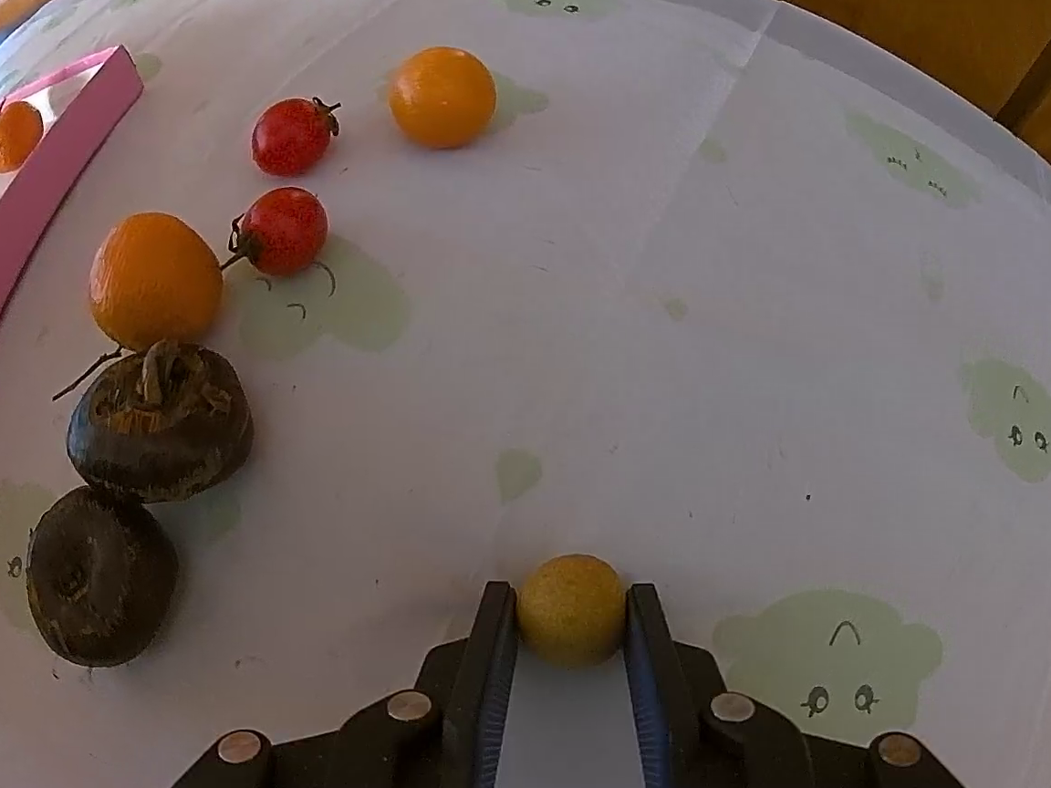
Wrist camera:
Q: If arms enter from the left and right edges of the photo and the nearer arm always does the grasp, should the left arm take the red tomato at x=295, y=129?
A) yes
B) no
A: A
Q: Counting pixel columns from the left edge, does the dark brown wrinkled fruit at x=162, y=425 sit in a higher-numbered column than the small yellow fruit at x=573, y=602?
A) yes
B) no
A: B
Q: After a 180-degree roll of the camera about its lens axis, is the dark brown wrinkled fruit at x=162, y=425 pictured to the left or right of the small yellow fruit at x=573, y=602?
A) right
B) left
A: A
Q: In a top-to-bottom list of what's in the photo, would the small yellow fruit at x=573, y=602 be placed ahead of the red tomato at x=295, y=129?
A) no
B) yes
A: A
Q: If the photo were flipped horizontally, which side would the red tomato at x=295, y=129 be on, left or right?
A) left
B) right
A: B
